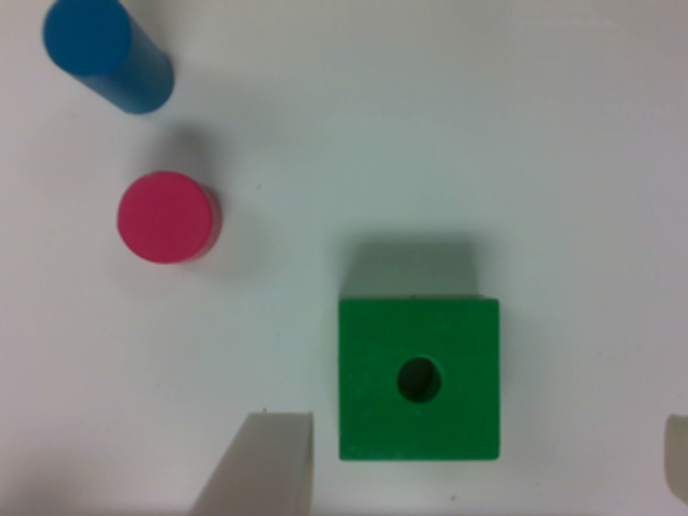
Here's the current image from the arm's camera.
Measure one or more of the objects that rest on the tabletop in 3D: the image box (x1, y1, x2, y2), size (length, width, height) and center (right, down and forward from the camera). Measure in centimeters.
1. green cube: [340, 297, 501, 460]; [5.8, 5.8, 3.2]; [2.7, 4.4, 25.8] cm

